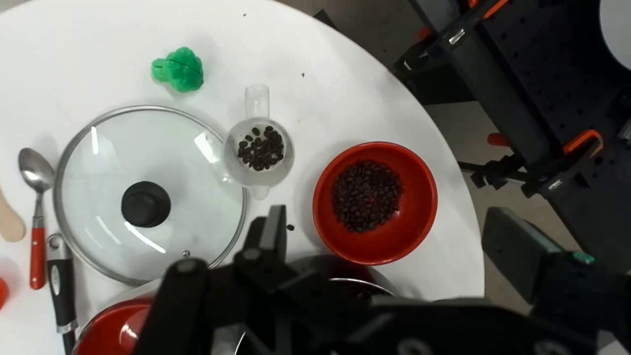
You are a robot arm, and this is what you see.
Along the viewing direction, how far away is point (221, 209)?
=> 0.499 m.
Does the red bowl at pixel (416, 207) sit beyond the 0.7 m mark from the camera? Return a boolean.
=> False
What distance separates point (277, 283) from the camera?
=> 0.101 m.
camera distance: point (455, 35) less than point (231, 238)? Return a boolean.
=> True
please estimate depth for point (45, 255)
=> 0.476 m.
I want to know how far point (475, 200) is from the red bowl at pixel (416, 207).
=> 0.984 m.
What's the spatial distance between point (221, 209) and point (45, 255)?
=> 0.234 m.
